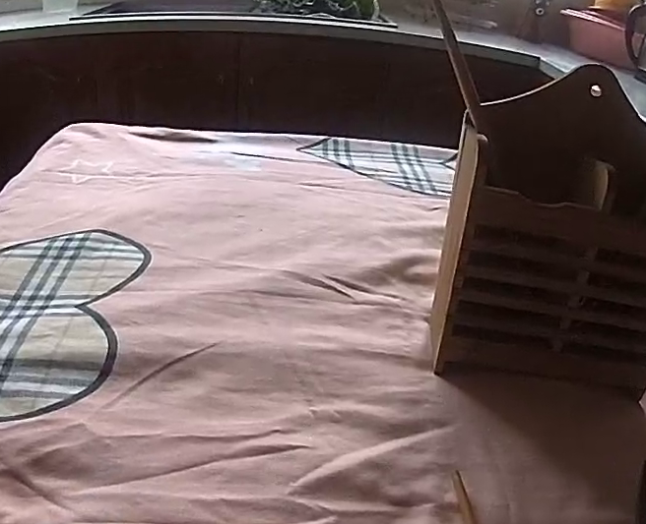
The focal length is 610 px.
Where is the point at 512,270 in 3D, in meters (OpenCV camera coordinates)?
(0.101, 0.003, 0.315)

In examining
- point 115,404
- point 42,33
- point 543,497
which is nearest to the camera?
point 543,497

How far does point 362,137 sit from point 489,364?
3.948ft

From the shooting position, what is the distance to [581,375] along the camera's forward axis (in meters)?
0.34

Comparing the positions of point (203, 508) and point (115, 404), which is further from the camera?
point (115, 404)

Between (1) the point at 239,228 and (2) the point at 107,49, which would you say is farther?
(2) the point at 107,49

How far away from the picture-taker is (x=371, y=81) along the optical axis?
142.1cm

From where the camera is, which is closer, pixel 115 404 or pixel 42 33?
pixel 115 404

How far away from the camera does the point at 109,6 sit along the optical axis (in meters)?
1.61

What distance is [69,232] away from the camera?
17.79 inches

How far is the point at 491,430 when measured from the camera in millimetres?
306

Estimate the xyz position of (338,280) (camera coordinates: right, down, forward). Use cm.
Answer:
(1.0, 1.3, 42.1)

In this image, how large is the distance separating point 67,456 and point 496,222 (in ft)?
0.79

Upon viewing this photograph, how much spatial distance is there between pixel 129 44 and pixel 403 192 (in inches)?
41.06

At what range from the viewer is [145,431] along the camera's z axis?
0.28 metres

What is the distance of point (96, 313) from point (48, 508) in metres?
0.15

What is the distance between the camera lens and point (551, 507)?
0.26 m

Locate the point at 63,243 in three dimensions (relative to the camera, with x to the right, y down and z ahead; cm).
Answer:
(-19.6, -2.0, 43.4)

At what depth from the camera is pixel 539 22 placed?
170.0cm

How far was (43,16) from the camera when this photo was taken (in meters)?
1.48

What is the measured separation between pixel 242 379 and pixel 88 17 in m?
1.39

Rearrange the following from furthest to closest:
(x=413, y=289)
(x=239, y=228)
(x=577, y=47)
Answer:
1. (x=577, y=47)
2. (x=239, y=228)
3. (x=413, y=289)

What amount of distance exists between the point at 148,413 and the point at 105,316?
0.09 meters
